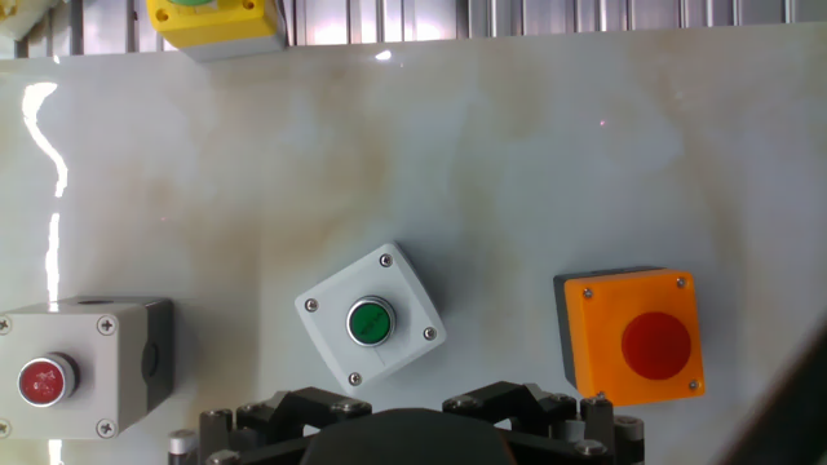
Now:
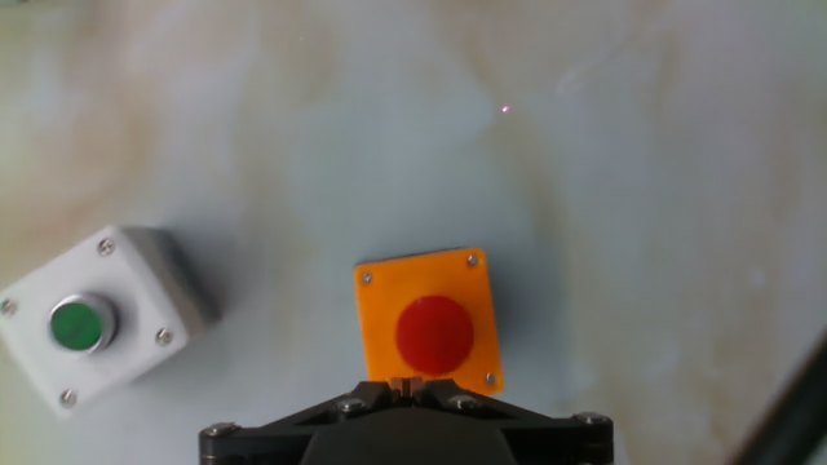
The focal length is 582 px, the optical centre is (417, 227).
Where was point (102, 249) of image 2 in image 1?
[382, 262]
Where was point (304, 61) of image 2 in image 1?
[515, 99]
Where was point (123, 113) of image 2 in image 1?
[365, 143]
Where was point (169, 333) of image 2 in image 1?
[434, 331]
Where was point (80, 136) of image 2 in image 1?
[331, 162]
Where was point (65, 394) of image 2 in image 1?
[351, 377]
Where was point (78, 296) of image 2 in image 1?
[370, 299]
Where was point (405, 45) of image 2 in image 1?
[603, 86]
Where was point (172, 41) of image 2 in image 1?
[406, 83]
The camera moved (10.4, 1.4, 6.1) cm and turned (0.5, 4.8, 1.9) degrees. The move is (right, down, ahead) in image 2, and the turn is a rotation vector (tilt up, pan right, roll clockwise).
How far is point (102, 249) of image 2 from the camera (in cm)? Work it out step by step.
Match in image 1: (382, 262)
Lens distortion: small
With the camera's turn undone = (382, 262) rotated by (-0.5, -4.8, -1.9) degrees = (334, 269)
Disparity in x = 334 - 102 = 232 px
Pixels from centre = 334 - 417 = -83 px
Depth = (focal length * move right - pixels from centre * move ahead) / disparity = (582 * 10.4 - (-83) * 6.1) / 232 = (6052.8 - (-506.3)) / 232 = 6559.1 / 232 = 28.3 cm
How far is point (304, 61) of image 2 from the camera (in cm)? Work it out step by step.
Match in image 1: (515, 99)
Lens distortion: small
With the camera's turn undone = (515, 99) rotated by (-0.5, -4.8, -1.9) degrees = (461, 103)
Disparity in x = 461 - 304 = 157 px
Pixels from centre = 461 - 417 = 44 px
Depth = (focal length * move right - pixels from centre * move ahead) / disparity = (582 * 10.4 - 44 * 6.1) / 157 = (6052.8 - 268.4) / 157 = 5784.4 / 157 = 36.8 cm
